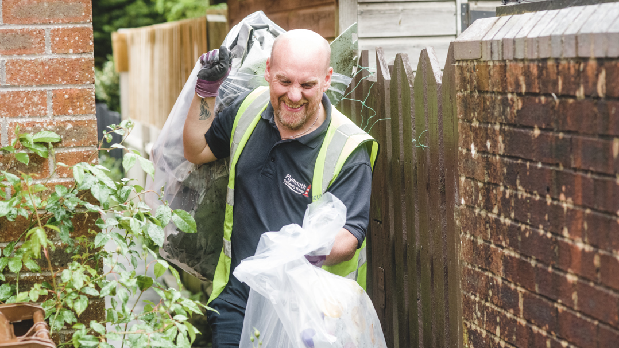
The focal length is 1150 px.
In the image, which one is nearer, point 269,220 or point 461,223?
point 461,223

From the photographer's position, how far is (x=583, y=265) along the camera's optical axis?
10.4ft

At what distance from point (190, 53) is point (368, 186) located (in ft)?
27.7

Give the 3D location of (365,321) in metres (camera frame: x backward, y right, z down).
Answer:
(-4.61, 0.22, 0.59)

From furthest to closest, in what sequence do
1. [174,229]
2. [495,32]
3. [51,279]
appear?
[174,229] → [51,279] → [495,32]

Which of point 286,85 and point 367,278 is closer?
point 286,85

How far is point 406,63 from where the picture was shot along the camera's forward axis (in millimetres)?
5762

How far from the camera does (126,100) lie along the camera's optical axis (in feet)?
89.5

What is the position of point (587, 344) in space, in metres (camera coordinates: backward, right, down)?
(-3.21, 0.77, 0.48)

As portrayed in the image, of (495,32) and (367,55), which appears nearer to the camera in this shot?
(495,32)

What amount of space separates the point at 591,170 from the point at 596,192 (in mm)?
65

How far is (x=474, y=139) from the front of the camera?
13.7ft

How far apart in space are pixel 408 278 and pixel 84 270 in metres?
2.60

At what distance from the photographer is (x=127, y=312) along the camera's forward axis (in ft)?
13.2

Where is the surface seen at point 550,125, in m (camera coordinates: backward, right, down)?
(-3.35, 0.70, -0.14)

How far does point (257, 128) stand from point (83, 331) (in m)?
2.21

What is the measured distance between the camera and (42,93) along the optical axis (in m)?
4.66

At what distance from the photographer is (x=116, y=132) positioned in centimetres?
468

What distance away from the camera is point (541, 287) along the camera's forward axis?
3545 millimetres

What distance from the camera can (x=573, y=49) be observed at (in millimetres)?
3141

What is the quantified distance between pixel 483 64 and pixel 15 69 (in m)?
1.87

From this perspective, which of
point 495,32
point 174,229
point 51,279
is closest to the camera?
point 495,32

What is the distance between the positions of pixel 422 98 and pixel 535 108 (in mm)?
2004
